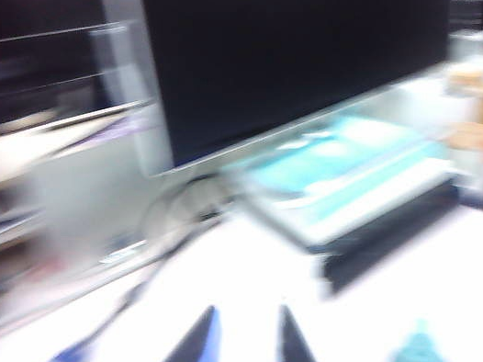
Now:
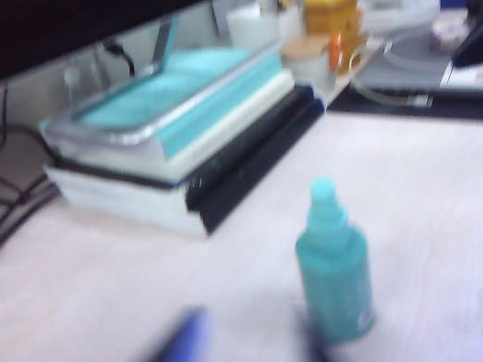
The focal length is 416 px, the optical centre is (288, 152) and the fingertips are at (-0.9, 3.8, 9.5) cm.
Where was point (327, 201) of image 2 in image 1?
[424, 339]
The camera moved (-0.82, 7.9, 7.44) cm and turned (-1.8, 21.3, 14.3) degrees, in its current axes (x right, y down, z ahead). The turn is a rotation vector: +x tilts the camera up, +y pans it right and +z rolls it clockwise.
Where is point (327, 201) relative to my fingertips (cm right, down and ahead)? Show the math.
Match in image 1: (424, 339)
Lens distortion: small
Without the rotation = (424, 339) rotated by (1.8, -21.3, -14.3) degrees = (302, 294)
Shift in y = 294 − 201 = 93 px
Pixels from centre = 294 − 152 = 142 px
Depth = (focal length × move down − pixels from centre × move ahead) ÷ shift = (416 × 7.9 − 142 × 7.44) ÷ 93 = (3286.4 − 1056.48) ÷ 93 = 2229.92 ÷ 93 = 24.0 cm
Right of the camera = (x − centre x) × depth ÷ focal length = (327 − 288) × 24.0 ÷ 416 = 2.2 cm
Down from the camera = (y − centre y) × depth ÷ focal length = (201 − 152) × 24.0 ÷ 416 = 2.8 cm
Offset = (right, down, depth) − fingertips = (2.2, 2.8, 24.0) − (-0.9, 3.8, 9.5) = (3.1, -1.0, 14.5) cm
Would closing now pinch that exact spot? no
